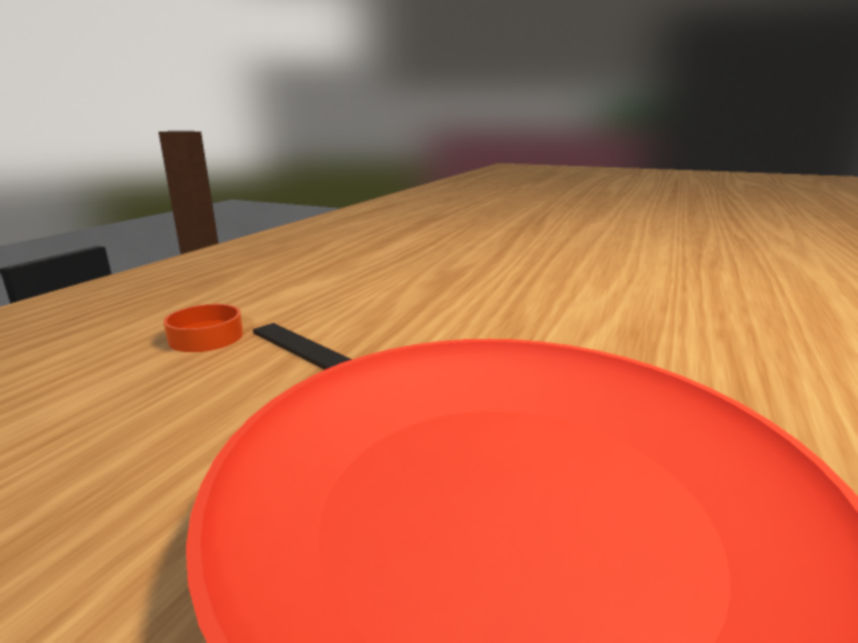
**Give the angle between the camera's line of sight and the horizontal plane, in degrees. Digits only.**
22

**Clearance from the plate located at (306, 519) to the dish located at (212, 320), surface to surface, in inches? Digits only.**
5

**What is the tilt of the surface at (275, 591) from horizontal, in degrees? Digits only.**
28

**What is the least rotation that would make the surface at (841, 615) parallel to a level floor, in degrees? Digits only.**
34

